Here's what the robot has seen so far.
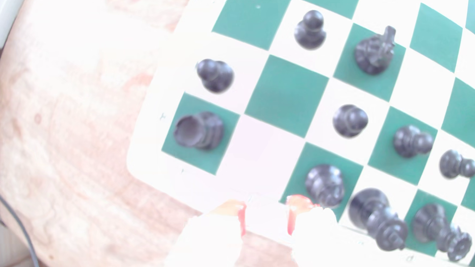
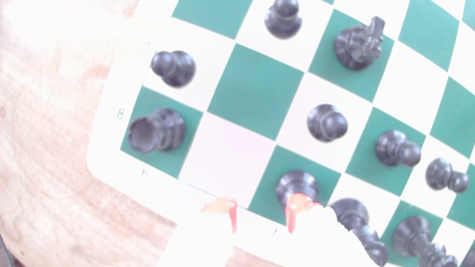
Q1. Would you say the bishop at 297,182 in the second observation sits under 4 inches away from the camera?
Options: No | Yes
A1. No

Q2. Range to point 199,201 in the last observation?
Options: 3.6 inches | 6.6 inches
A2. 6.6 inches

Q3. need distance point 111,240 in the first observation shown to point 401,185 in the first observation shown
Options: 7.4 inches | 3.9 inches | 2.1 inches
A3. 7.4 inches

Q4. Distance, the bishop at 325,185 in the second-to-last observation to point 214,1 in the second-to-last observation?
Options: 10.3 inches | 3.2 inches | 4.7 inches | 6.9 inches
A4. 4.7 inches

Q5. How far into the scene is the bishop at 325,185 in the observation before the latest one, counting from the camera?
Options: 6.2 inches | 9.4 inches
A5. 6.2 inches

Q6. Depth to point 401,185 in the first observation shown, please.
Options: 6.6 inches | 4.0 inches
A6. 6.6 inches

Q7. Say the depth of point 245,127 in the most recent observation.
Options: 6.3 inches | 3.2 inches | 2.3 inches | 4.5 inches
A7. 6.3 inches

